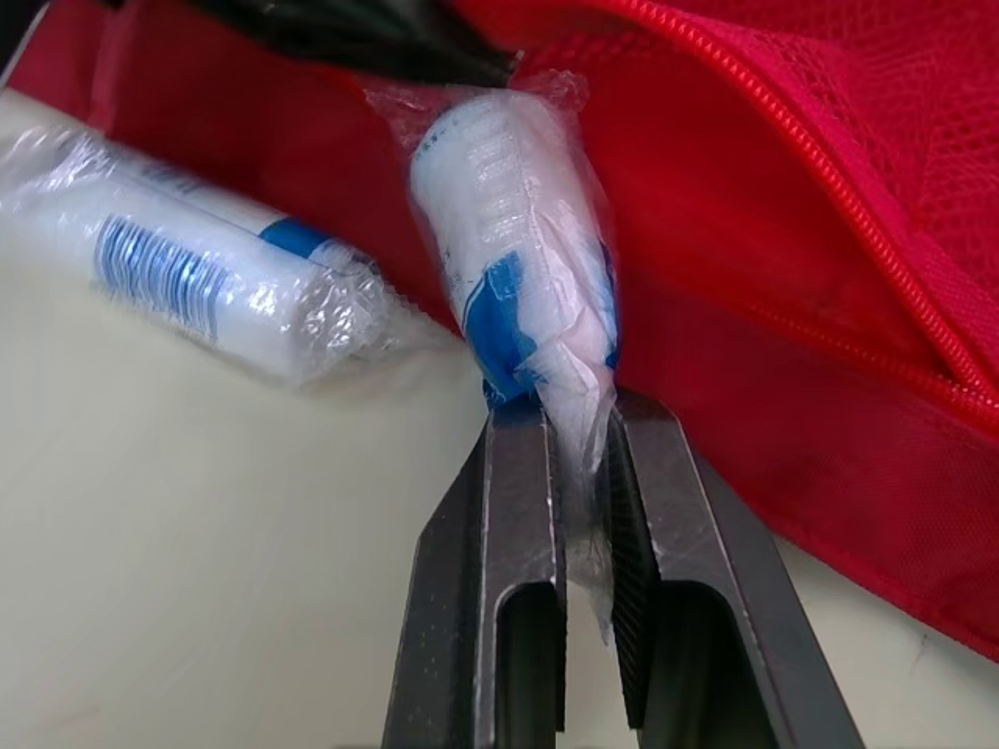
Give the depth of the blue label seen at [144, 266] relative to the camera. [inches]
5.3 in
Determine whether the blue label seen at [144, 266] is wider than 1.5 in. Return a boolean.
false
